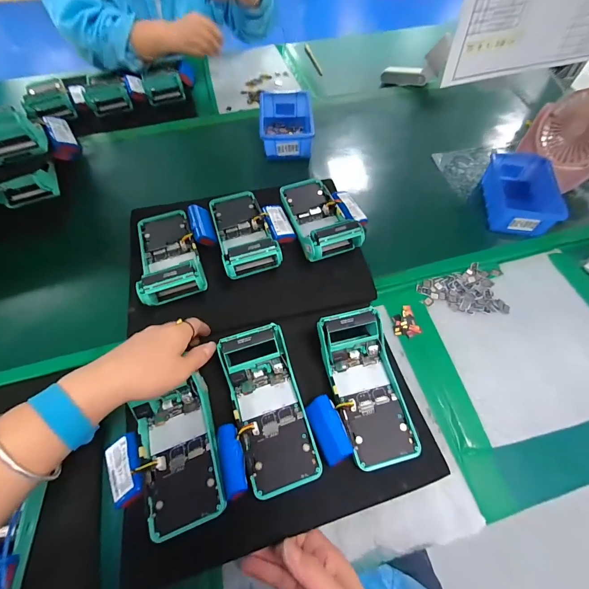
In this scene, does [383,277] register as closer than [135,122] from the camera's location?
Yes

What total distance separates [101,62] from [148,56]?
0.332 ft

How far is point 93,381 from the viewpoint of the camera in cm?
28.6

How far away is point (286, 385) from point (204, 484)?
0.430ft

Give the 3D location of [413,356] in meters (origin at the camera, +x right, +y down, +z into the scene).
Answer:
(0.163, 0.084, 0.426)

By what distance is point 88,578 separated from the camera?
0.328 metres

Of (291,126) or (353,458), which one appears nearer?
(353,458)

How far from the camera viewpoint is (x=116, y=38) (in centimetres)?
68.6

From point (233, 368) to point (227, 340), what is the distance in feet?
0.105

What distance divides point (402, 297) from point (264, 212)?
0.812 feet

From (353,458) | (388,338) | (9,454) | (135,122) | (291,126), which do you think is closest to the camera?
(9,454)

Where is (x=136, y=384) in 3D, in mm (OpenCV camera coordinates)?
(-143, 82, 298)

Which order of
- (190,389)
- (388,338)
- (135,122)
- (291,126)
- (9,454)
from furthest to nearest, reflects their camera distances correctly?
1. (135,122)
2. (291,126)
3. (388,338)
4. (190,389)
5. (9,454)

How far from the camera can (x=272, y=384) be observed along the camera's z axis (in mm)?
391

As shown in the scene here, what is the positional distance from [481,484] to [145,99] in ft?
2.961

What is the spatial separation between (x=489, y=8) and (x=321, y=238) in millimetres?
261

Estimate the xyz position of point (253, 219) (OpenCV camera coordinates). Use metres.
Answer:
(-0.063, -0.117, 0.499)

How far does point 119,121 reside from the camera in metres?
0.714

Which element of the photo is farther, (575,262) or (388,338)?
(575,262)

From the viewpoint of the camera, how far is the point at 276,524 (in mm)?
306

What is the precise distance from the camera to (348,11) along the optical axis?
82.9 cm

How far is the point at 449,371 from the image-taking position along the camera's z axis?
0.410m

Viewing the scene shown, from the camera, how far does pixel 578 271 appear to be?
19.17 inches
